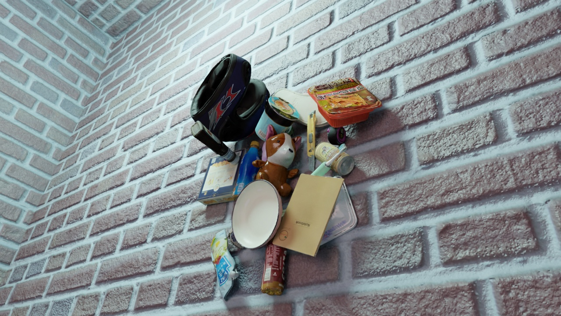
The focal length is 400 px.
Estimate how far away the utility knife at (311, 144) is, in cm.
121.4
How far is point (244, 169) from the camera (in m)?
1.288
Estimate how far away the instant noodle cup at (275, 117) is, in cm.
127.2
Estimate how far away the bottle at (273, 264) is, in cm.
106.2
